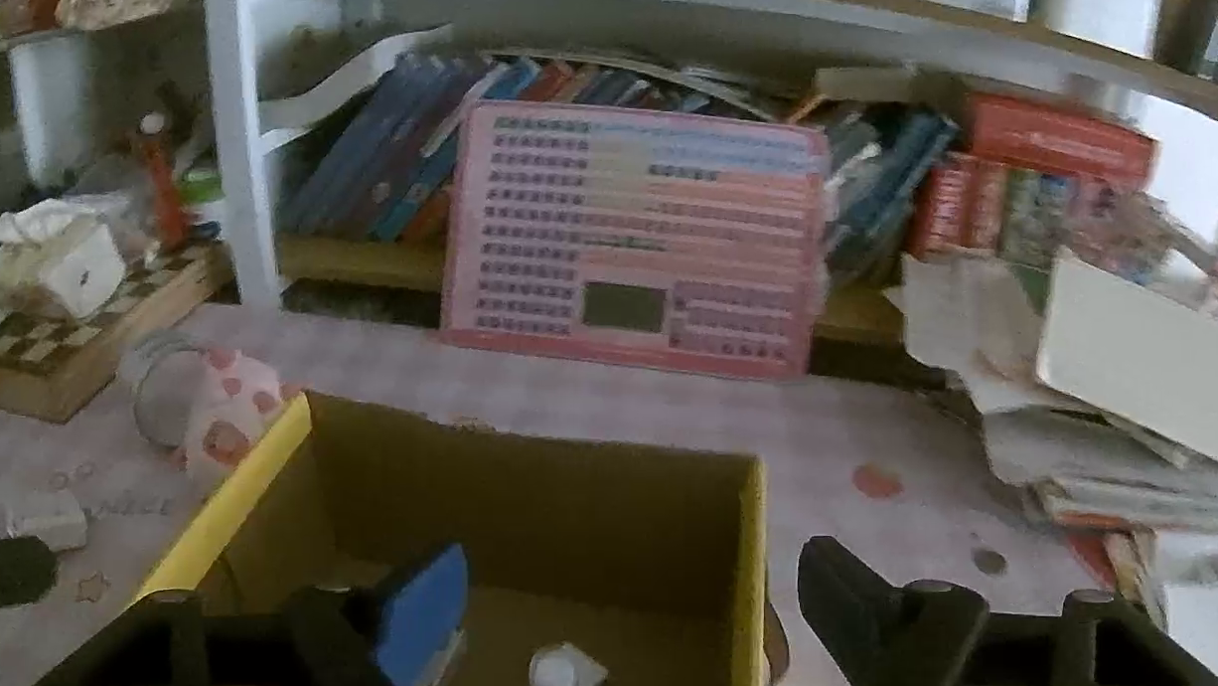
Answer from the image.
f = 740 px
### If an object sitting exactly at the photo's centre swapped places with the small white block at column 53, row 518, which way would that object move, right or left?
left

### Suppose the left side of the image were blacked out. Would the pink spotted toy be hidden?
yes

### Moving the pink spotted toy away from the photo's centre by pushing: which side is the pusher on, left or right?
right

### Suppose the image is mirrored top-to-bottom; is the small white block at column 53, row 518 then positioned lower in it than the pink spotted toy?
no

